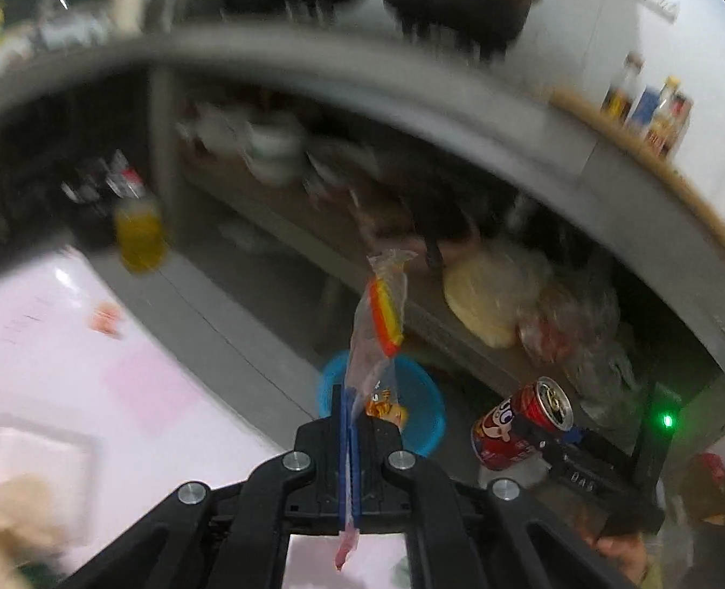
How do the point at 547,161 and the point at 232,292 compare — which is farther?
the point at 232,292

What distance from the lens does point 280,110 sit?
993 millimetres

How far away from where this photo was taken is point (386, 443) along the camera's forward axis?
9.1cm

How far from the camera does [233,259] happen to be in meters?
1.121

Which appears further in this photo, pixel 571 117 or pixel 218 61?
pixel 218 61

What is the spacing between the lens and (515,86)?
0.875 ft

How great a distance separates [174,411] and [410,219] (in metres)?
0.488

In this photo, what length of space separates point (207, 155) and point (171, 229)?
30.6cm

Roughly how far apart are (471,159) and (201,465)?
44.7cm

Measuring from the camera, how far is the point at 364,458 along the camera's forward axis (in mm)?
84

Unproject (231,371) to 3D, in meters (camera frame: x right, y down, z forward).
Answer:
(-0.348, 0.203, 0.816)

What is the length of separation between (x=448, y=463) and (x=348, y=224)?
0.660 metres

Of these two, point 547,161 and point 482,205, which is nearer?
point 547,161

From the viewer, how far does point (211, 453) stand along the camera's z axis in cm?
24.1

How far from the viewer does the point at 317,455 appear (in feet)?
0.279

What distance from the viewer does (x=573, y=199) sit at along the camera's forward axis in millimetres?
324

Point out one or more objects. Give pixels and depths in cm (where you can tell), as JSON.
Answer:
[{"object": "blue bin", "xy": [427, 417], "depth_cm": 66.7}, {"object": "clear snack wrapper", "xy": [378, 325]}, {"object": "pink table", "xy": [44, 363]}]

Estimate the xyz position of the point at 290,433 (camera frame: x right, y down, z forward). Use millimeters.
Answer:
(-171, 336, 739)
